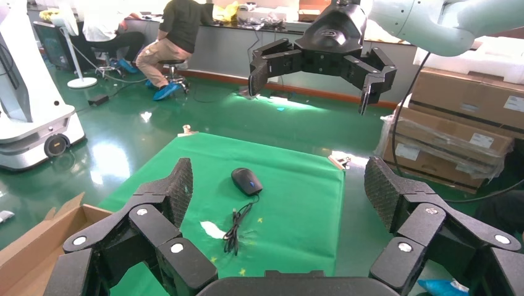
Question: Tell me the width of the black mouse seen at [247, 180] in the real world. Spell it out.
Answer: seven centimetres

